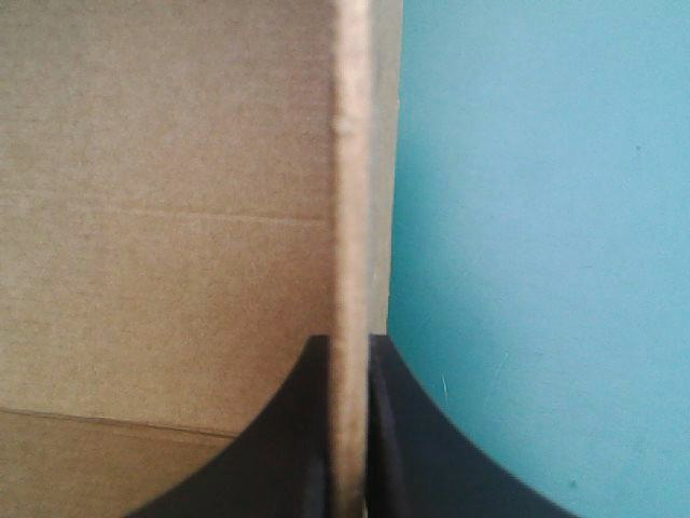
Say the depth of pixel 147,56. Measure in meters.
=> 0.170
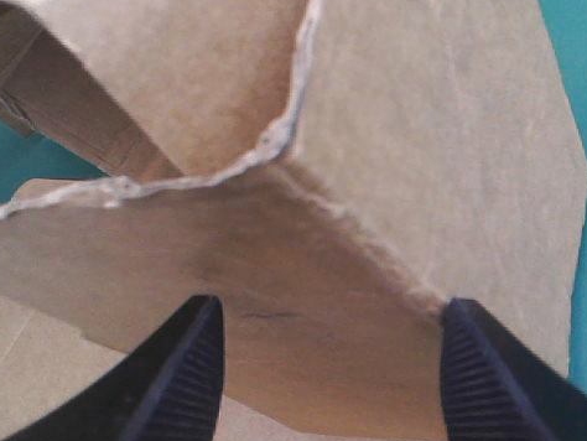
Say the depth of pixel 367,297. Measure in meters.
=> 0.115
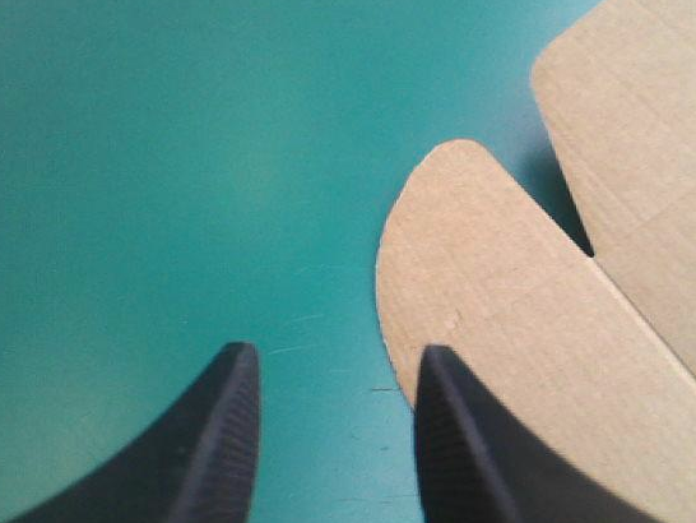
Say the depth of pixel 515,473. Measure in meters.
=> 0.079
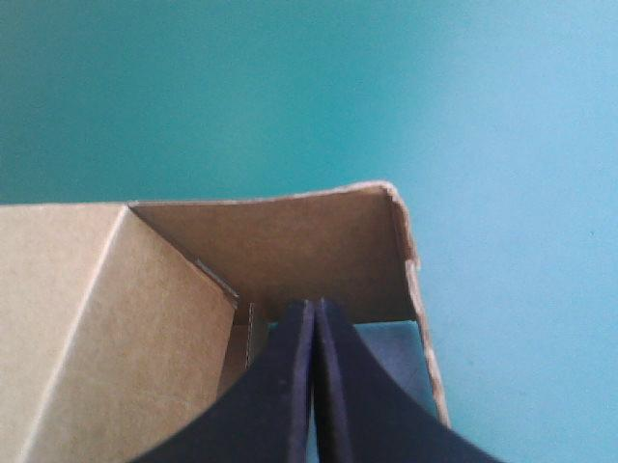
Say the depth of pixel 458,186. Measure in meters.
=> 0.357
